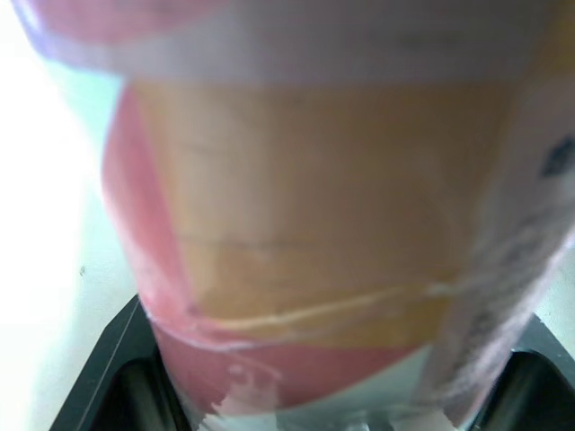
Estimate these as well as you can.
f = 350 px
Prompt: Find the depth of the surface at (294,305). Give it in meters. Reply in plain English.
Response: The surface at (294,305) has a depth from the camera of 0.048 m.

Prompt: Depth estimate for the surface at (158,254), please. Give it in meters. Reply in plain English.
Response: The surface at (158,254) appears at a camera distance of 0.055 m.

Prompt: In terms of distance to the camera, which is greater: the tube at pixel (314,225) or the surface at (524,87)? Reply in plain English.
Response: Of the tube at pixel (314,225) and the surface at (524,87), the more distant from the viewpoint is the surface at (524,87).

Prompt: Tell me the distance from the viewpoint to the surface at (548,383). Give it in meters. Reply in plain English.
Response: The depth at the surface at (548,383) is 0.061 m.

Prompt: At what distance from the camera does the surface at (96,59) appear (meters)? Reply in plain English.
Response: The z-distance from the camera to the surface at (96,59) is 0.068 m.

Prompt: the depth at the surface at (348,335) (meters)? Reply in plain English.
Response: From the lens, the surface at (348,335) is about 0.046 m away.

Prompt: Depth reading at the surface at (142,333) (meters)? Reply in plain English.
Response: The surface at (142,333) lies at roughly 0.060 m from the camera.

